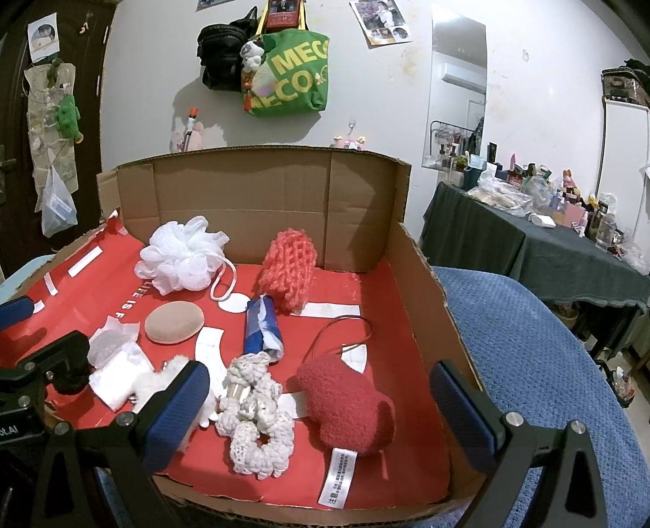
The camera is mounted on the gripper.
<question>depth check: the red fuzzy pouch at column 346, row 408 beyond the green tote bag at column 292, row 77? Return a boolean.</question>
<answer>false</answer>
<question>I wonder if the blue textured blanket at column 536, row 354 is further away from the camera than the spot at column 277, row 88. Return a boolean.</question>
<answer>false</answer>
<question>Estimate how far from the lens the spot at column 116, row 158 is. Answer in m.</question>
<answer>About 1.077 m.</answer>
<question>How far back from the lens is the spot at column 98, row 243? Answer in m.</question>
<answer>I'd say 0.241 m.</answer>
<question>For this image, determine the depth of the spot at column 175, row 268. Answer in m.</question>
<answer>About 0.224 m from the camera.</answer>
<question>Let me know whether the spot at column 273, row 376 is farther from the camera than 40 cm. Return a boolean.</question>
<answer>false</answer>
